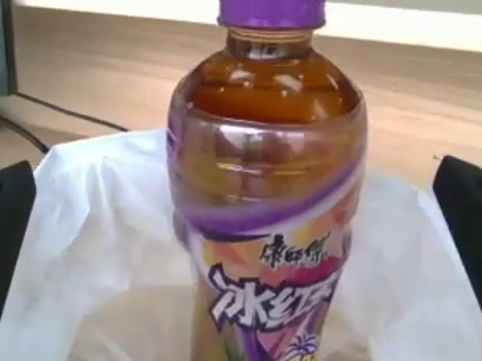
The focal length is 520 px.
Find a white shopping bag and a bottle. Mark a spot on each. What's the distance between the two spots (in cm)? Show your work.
White shopping bag: at (88, 360), depth ~ 27.6 cm
Bottle: at (268, 120), depth ~ 14.9 cm
Difference across the image ~ 13.4 cm
Depth difference = 27.6 - 14.9 = 12.7 cm
Distance = sqrt(difference across the image**2 + depth difference**2) = sqrt(13.4**2 + 12.7**2) = 18.5 cm
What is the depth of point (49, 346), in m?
0.25
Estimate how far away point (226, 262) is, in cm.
16.5
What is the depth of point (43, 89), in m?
0.51
